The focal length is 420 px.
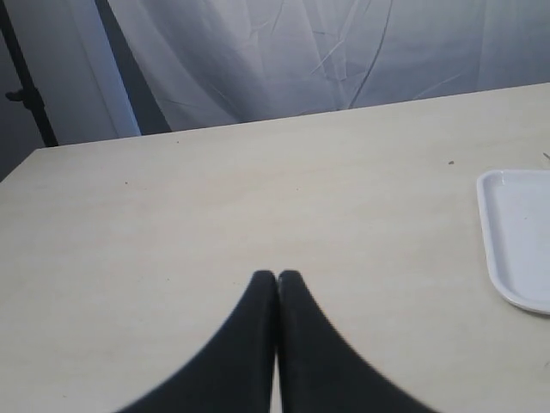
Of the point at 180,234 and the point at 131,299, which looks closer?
the point at 131,299

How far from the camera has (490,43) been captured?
29.30 inches

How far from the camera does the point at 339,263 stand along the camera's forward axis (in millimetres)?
373

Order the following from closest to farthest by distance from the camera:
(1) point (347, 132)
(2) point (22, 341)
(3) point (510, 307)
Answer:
(3) point (510, 307) → (2) point (22, 341) → (1) point (347, 132)

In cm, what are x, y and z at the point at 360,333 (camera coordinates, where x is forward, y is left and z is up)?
(31.1, -6.4, -10.6)

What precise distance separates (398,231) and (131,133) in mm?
745

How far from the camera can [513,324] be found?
0.299 m

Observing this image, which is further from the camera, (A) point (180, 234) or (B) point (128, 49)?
(B) point (128, 49)

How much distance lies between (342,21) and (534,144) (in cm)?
38.8

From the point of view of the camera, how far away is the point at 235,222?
447 millimetres

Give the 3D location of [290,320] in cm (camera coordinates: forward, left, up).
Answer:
(8.8, -0.4, -2.8)

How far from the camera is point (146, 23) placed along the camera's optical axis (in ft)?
2.629

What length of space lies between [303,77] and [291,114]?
0.245ft

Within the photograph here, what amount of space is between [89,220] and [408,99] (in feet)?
1.962

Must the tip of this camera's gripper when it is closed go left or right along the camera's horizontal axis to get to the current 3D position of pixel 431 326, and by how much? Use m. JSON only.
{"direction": "right", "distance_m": 0.112}

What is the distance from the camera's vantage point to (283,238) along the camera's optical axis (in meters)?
0.414

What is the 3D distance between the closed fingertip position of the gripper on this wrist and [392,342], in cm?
21.4

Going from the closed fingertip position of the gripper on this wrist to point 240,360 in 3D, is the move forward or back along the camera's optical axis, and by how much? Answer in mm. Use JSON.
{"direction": "back", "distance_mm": 47}

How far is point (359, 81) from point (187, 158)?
0.380 metres

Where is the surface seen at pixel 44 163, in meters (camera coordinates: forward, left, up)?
(0.642, 0.345, 0.037)

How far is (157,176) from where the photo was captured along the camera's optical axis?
55.5cm

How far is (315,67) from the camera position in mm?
784

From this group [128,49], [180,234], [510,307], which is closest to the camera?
[510,307]

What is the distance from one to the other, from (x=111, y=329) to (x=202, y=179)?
230mm

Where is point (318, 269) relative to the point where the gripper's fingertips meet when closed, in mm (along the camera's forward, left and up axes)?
(251, -38, -40)

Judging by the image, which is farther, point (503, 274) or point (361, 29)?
point (361, 29)

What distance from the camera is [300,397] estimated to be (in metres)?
0.062
